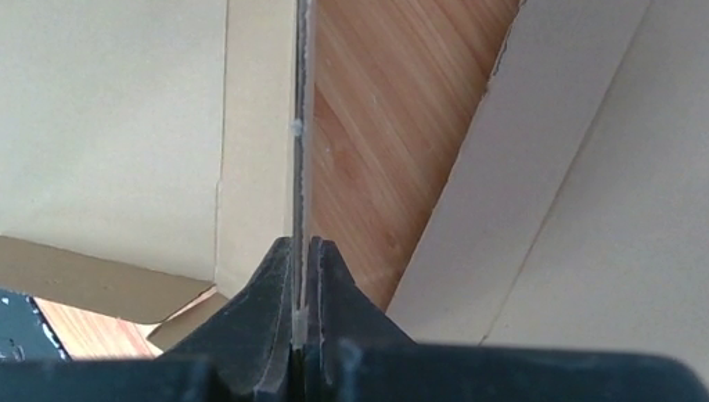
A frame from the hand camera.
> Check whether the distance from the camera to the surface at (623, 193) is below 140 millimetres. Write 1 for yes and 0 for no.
0
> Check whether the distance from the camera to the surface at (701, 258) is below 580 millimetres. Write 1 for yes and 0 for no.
1
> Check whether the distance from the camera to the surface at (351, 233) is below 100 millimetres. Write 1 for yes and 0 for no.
0
